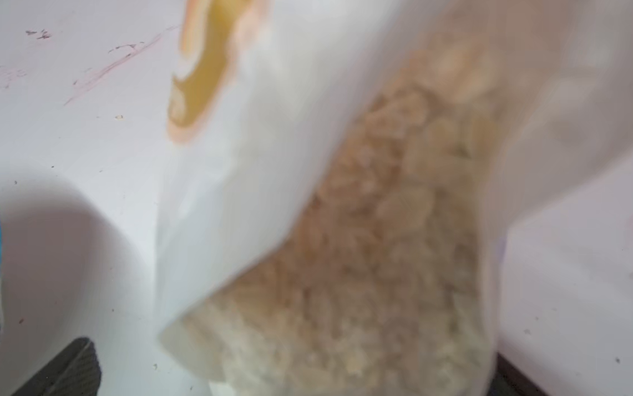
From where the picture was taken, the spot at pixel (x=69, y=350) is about 0.086 m away.
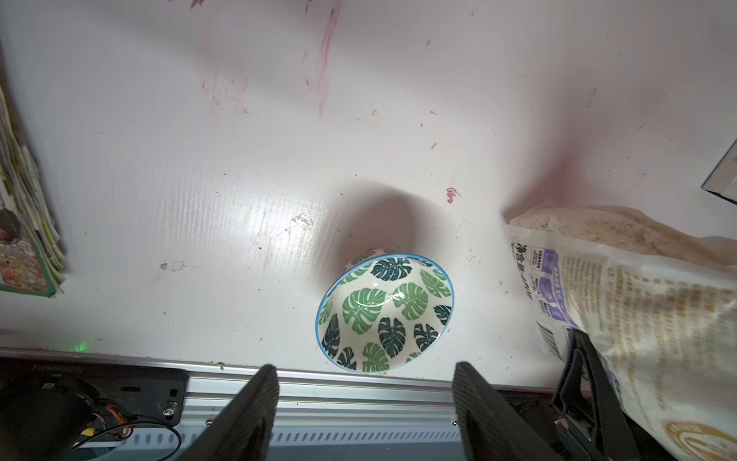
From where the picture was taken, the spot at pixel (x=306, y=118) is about 0.192 m away.
